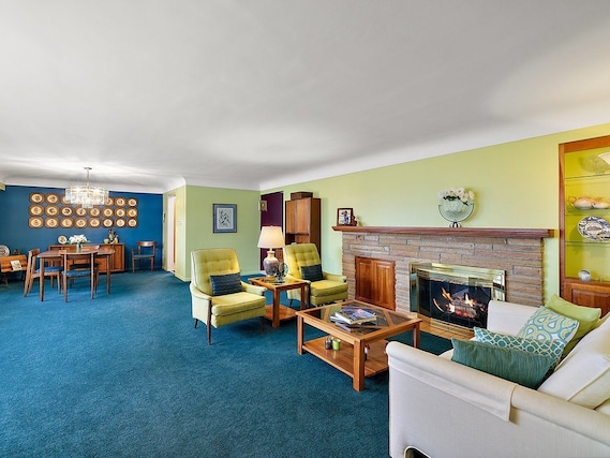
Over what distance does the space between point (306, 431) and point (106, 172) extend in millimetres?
6103

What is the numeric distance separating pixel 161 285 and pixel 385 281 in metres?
4.45

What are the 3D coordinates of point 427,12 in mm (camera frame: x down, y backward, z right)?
(-1080, -1528, 609)

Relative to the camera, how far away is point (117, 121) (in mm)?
3087

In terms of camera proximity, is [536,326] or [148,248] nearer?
[536,326]

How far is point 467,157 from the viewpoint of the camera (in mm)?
3658

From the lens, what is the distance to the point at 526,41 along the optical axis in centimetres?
177

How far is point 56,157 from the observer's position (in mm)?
4620

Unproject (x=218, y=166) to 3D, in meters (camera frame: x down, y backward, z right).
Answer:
(-1.11, -5.43, -1.56)

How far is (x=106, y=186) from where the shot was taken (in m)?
7.57

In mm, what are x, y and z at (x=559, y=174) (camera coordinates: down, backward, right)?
(-530, -2985, 2461)

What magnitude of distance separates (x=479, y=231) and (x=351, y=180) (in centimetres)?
235

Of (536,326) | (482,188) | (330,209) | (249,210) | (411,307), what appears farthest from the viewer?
(249,210)

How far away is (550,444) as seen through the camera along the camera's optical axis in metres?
1.18

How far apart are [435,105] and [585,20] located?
1.16 metres

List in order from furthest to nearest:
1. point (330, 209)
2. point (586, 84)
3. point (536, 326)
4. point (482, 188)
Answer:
1. point (330, 209)
2. point (482, 188)
3. point (586, 84)
4. point (536, 326)

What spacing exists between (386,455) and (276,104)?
8.75 feet

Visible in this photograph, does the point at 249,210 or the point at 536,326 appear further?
the point at 249,210

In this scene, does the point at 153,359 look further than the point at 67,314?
No

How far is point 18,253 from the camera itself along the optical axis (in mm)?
6774

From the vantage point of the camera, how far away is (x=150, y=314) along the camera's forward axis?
14.0 feet

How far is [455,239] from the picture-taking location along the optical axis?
12.2 ft

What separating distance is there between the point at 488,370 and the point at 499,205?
8.29ft
